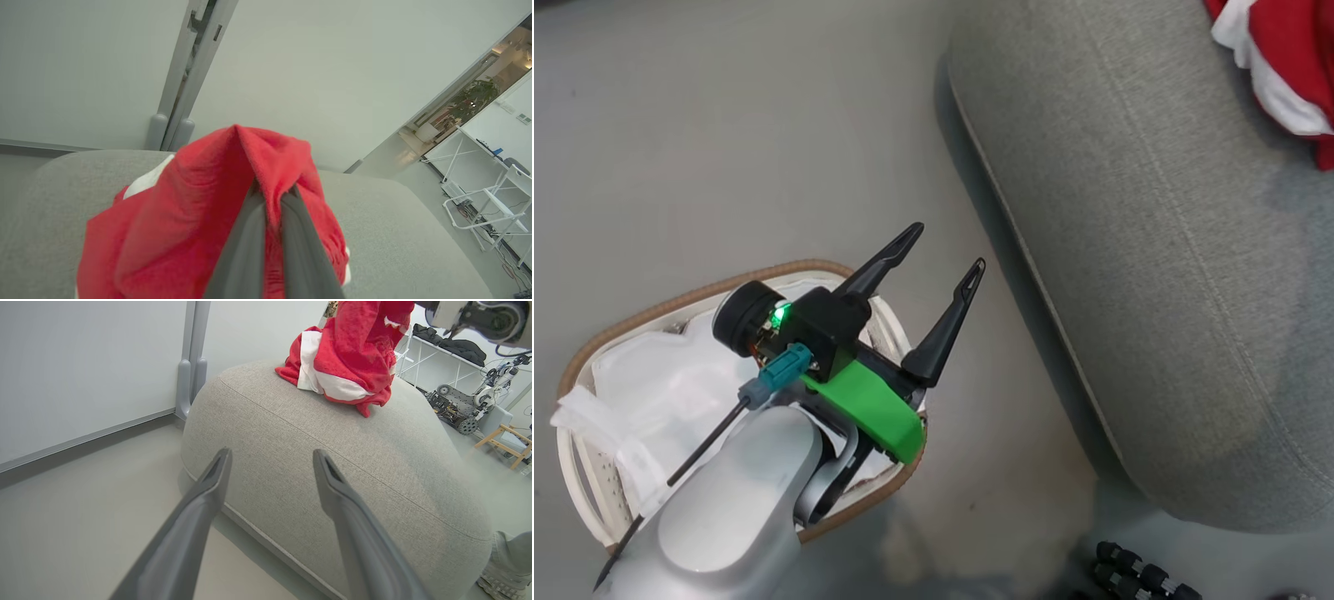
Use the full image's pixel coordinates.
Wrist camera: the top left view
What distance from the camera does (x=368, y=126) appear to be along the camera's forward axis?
2.984 ft

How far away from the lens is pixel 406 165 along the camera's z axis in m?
2.710

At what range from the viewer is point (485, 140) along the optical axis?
254.3 cm

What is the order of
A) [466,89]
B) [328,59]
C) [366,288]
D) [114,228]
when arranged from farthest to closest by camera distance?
1. [466,89]
2. [328,59]
3. [366,288]
4. [114,228]

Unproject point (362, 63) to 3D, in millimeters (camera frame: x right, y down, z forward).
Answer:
(303, -266, 629)

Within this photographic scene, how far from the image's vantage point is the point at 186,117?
563 mm

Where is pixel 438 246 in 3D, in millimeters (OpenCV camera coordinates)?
(468, 265, 536)

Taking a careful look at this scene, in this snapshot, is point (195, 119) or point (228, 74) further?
point (195, 119)

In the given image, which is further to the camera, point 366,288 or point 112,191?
point 366,288

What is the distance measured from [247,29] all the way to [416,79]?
70.9cm

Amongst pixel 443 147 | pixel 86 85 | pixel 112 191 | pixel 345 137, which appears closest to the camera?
pixel 112 191

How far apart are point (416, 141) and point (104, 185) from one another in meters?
4.684

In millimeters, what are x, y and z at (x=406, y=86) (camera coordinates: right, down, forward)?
(552, -247, 786)

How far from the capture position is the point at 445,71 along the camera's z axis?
0.800 meters

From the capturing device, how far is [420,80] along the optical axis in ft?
2.587

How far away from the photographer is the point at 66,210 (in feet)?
0.663

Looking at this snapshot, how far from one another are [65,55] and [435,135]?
4.872 m

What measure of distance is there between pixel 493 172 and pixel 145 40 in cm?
360.7

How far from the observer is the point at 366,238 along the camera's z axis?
1.267 feet

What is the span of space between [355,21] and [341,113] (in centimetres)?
33.0

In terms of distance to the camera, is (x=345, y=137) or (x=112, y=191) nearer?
(x=112, y=191)

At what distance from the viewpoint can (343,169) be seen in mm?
1157

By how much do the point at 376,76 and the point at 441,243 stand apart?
1.791ft
